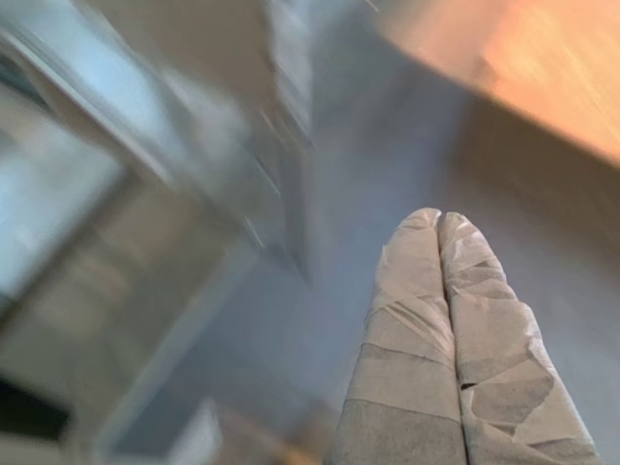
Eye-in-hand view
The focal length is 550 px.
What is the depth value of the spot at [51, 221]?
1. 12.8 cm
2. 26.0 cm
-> 2
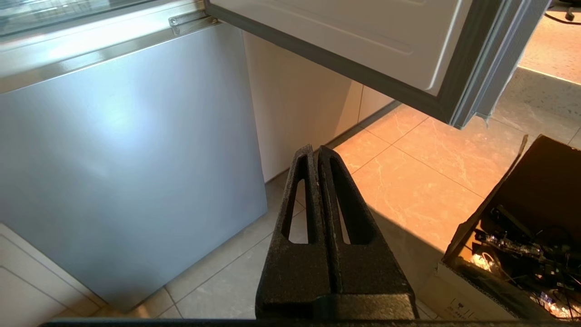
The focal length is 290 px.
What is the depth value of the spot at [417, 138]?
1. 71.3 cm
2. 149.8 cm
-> 2
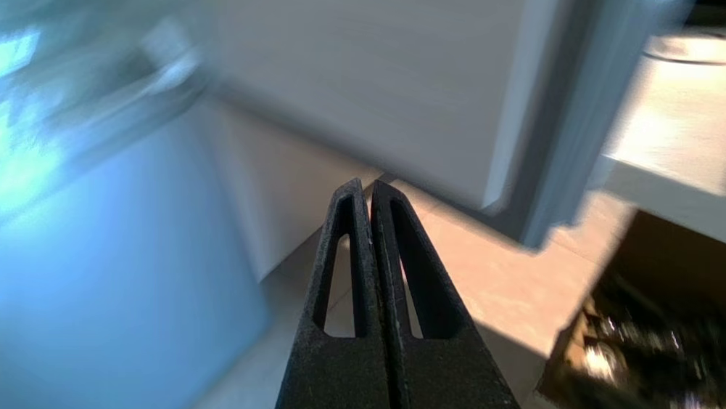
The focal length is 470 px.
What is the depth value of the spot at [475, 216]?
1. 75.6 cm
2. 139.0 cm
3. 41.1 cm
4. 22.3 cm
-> 3
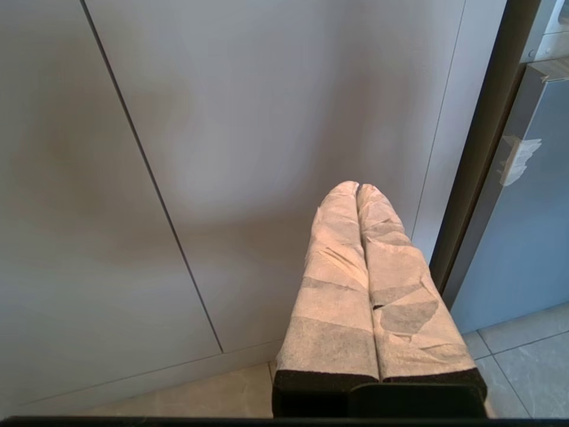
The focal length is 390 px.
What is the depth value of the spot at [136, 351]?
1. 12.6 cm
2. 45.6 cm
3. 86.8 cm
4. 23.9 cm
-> 3
